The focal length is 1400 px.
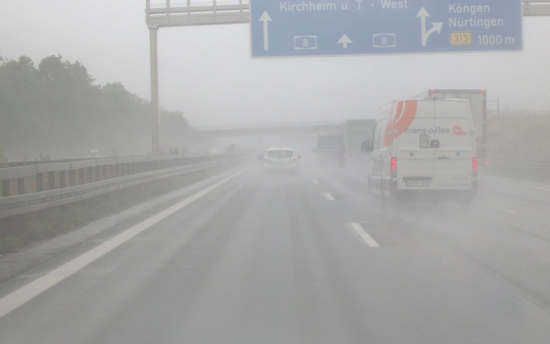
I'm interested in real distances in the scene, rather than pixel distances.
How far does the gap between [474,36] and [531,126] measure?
16.5 ft

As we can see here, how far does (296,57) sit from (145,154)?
852 centimetres

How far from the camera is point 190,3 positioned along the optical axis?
218 feet

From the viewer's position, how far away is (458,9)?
2610 inches

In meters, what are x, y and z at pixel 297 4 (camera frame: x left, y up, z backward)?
(-1.05, 7.92, -66.58)

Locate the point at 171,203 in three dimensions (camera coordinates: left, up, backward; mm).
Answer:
(4912, -1499, -66709)

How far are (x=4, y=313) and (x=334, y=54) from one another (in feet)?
179

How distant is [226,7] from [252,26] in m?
1.52

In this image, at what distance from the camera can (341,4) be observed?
218 ft

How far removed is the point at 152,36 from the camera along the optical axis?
66.3 meters

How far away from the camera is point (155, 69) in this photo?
66.5m

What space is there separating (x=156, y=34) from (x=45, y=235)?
45.2 m

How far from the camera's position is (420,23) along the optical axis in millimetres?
66524

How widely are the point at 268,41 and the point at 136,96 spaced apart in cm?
679

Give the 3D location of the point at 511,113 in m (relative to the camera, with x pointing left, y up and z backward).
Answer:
(-11.24, 2.78, -66.54)

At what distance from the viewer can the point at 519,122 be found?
2615 inches

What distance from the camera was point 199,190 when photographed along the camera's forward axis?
219 ft

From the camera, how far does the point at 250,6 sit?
66.5 metres
